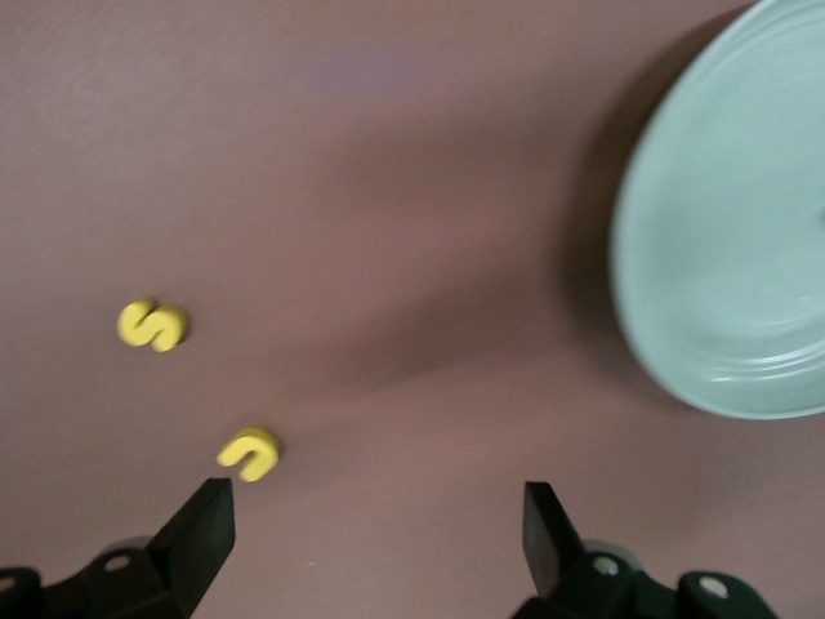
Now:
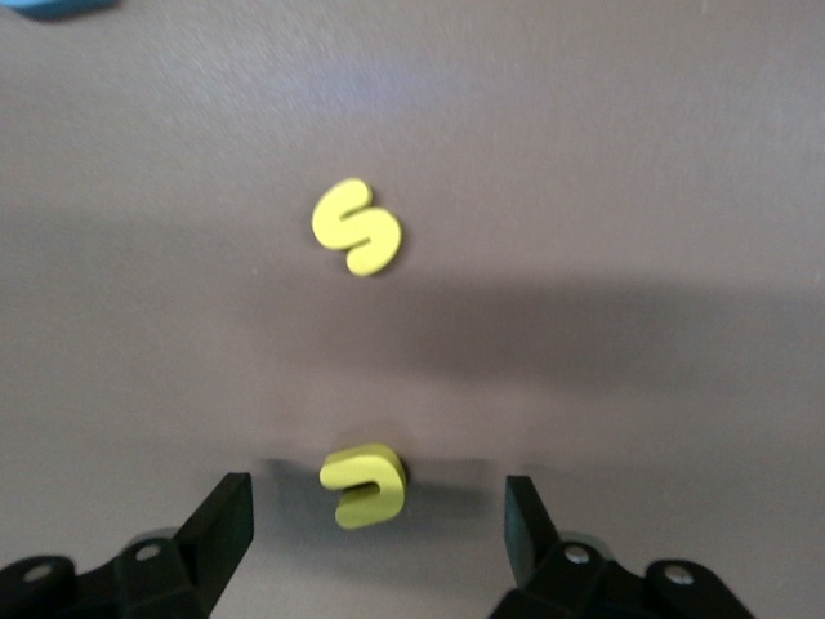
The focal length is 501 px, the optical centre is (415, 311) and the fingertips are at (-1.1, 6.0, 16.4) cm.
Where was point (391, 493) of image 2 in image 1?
[267, 453]
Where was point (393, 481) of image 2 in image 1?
[264, 446]
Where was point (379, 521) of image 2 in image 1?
[267, 472]
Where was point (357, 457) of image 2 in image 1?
[237, 440]
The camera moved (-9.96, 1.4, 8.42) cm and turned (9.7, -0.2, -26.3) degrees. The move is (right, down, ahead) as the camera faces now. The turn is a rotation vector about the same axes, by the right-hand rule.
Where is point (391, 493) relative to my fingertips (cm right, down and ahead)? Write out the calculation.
Match in image 1: (267, 453)
Lens distortion: small
Without the rotation = (267, 453) rotated by (-9.7, 0.2, 26.3) degrees = (192, 460)
Disparity in x = 192 - 391 = -199 px
Pixels from centre = 192 - 415 = -223 px
Depth = (focal length · move right - pixels from centre · move ahead) / disparity = (501 · (-9.96) - (-223) · 8.42) / (-199) = (-4989.96 - (-1877.66)) / (-199) = -3112.3 / (-199) = 15.6 cm
Right of the camera = (x - centre x) · depth / focal length = (391 - 415) · 15.6 / 501 = -0.7 cm
Down from the camera = (y - centre y) · depth / focal length = (493 - 311) · 15.6 / 501 = 5.7 cm
Offset = (right, down, depth) - fingertips = (-0.7, 5.7, 15.6) - (-1.1, 6.0, 16.4) = (0.4, -0.3, -0.8) cm
Between the fingers? yes
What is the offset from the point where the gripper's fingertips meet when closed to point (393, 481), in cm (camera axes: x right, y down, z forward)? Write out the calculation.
Match in image 1: (264, 446)
Lens distortion: small
Without the rotation = (264, 446) rotated by (-9.7, 0.2, 26.3) degrees = (193, 452)
Disparity in x = 193 - 393 = -200 px
Pixels from centre = 193 - 415 = -222 px
Depth = (focal length · move right - pixels from centre · move ahead) / disparity = (501 · (-9.96) - (-222) · 8.42) / (-200) = (-4989.96 - (-1869.24)) / (-200) = -3120.72 / (-200) = 15.6 cm
Right of the camera = (x - centre x) · depth / focal length = (393 - 415) · 15.6 / 501 = -0.7 cm
Down from the camera = (y - centre y) · depth / focal length = (481 - 311) · 15.6 / 501 = 5.3 cm
Offset = (right, down, depth) - fingertips = (-0.7, 5.3, 15.6) - (-1.1, 6.0, 16.4) = (0.4, -0.7, -0.8) cm
Between the fingers? yes
